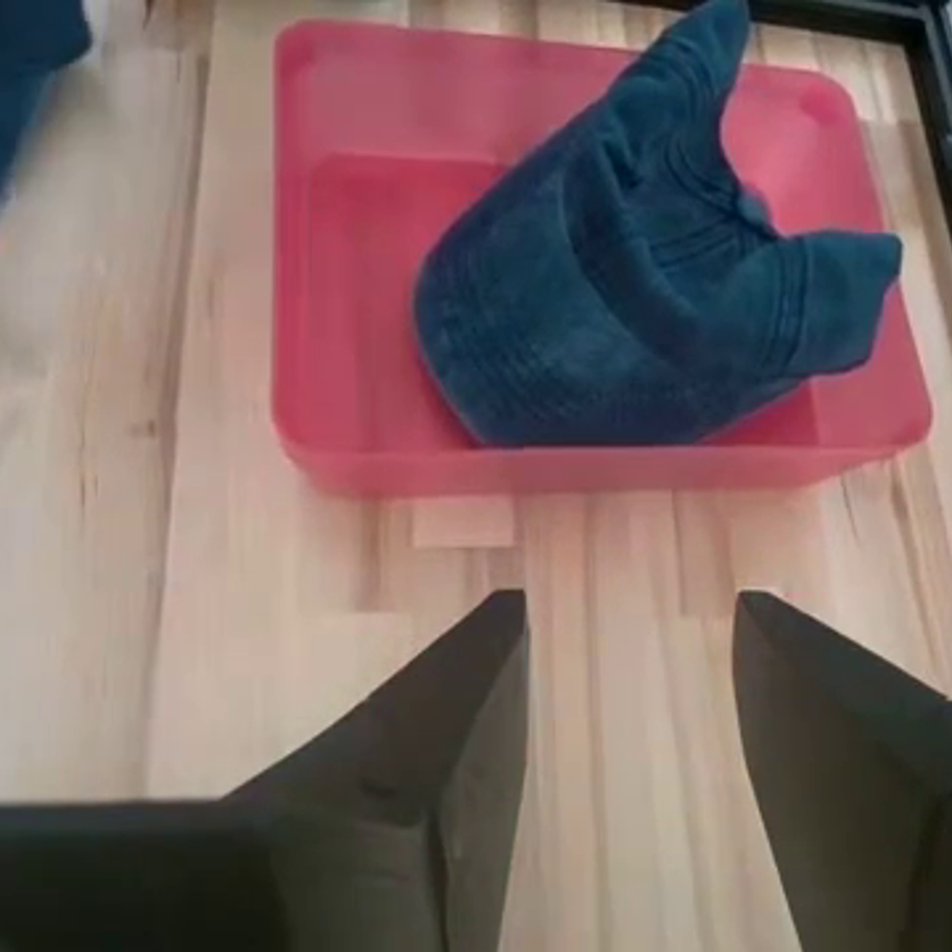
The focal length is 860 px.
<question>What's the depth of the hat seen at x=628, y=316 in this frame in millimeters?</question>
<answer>302 mm</answer>
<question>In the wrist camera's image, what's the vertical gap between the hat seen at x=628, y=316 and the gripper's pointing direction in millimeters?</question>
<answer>up 4 mm</answer>
